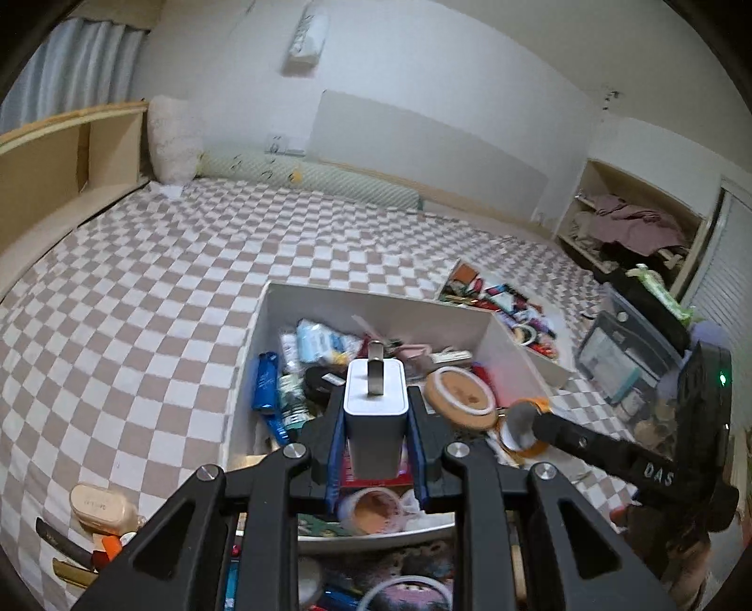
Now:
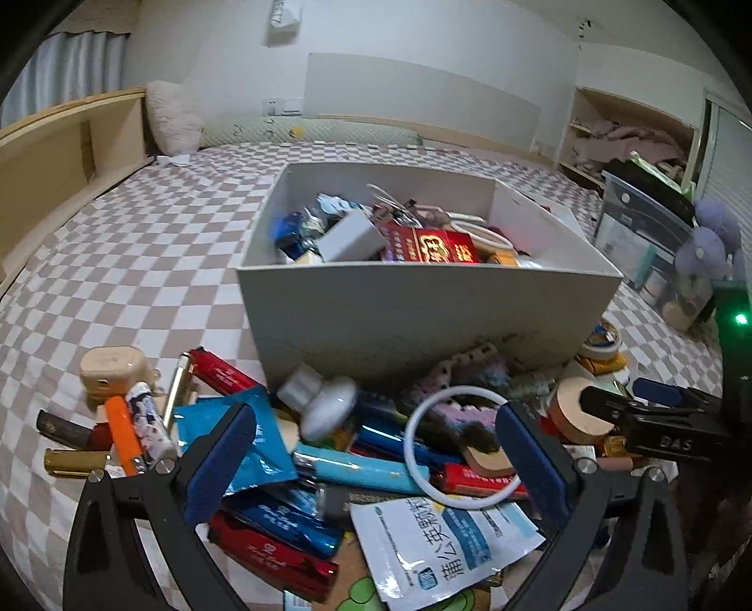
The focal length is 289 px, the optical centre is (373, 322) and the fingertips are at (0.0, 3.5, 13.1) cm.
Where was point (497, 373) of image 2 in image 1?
[442, 565]
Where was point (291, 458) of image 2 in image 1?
out of view
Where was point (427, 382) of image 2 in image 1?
[381, 570]
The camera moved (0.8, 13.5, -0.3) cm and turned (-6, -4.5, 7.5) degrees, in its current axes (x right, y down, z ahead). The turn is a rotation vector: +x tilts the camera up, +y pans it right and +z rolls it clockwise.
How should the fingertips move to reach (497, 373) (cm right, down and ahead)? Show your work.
Same point in image 1: (442, 565)
Lens distortion: too large to triangulate
Estimated depth ≈ 18.7 cm
Right of the camera ≈ 8.6 cm
Down from the camera ≈ 3.6 cm
From the fingertips = (right, down, depth) − fingertips = (8.6, 3.6, 18.7) − (0.0, 3.5, 13.1) = (8.6, 0.1, 5.6) cm
Between the fingers? no
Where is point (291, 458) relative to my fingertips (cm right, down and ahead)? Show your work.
Same point in image 1: out of view, so can't triangulate
Estimated depth ≈ 14.5 cm
Right of the camera ≈ -4.6 cm
Down from the camera ≈ 7.6 cm
From the fingertips = (right, down, depth) − fingertips = (-4.6, 7.6, 14.5) − (0.0, 3.5, 13.1) = (-4.6, 4.1, 1.4) cm
Between the fingers? no
